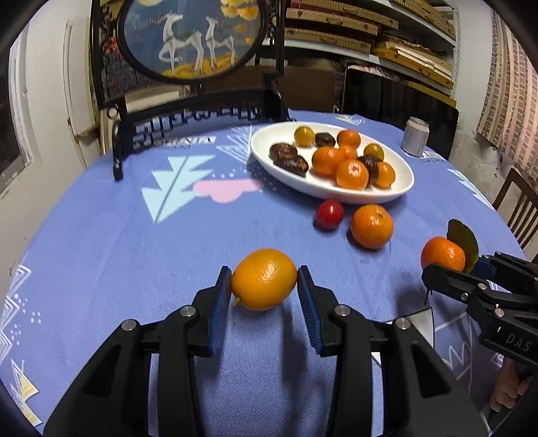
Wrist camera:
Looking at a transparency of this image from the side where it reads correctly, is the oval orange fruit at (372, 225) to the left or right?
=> right
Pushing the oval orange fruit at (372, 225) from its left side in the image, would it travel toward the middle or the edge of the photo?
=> the edge
